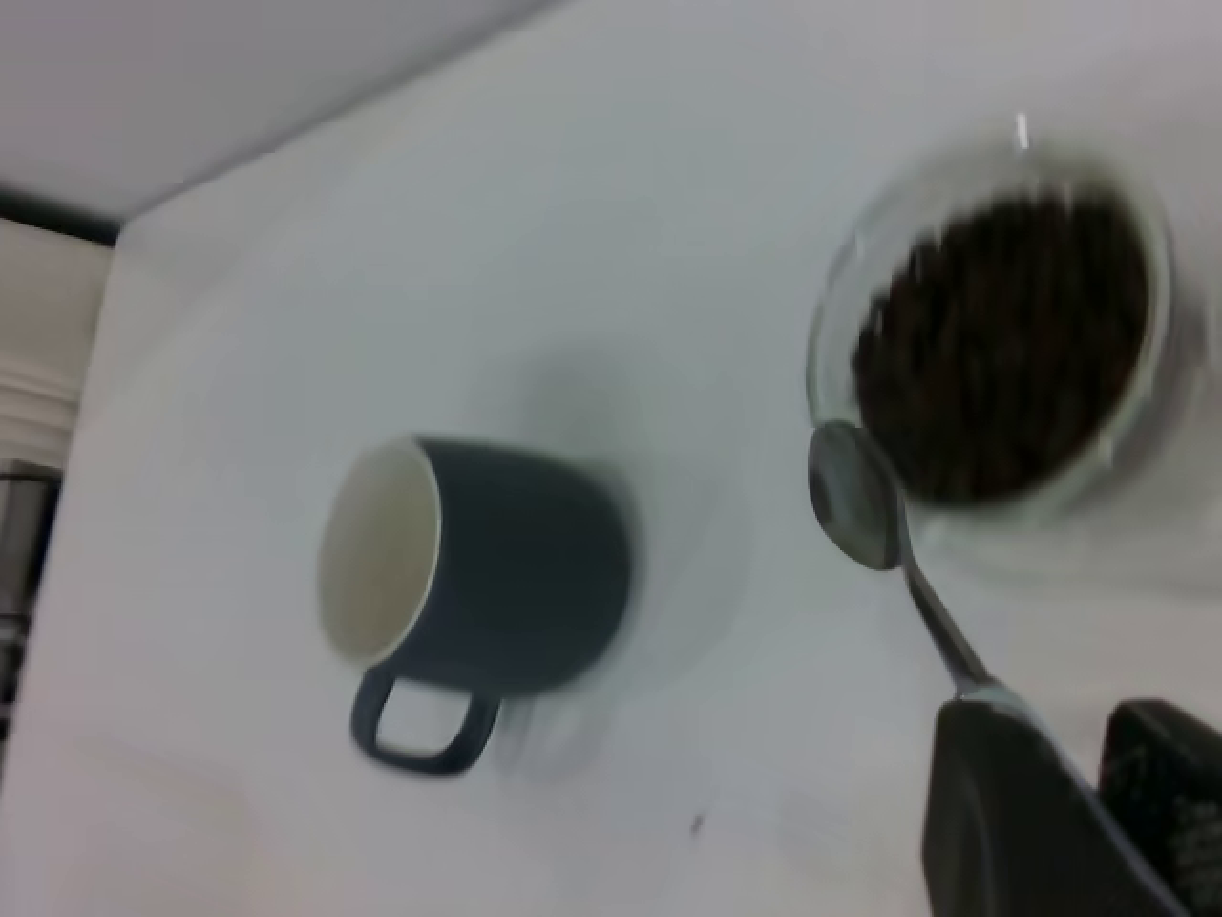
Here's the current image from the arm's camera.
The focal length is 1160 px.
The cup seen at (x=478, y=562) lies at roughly 38 centimetres from the camera.
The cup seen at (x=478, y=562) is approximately 11 centimetres in width.
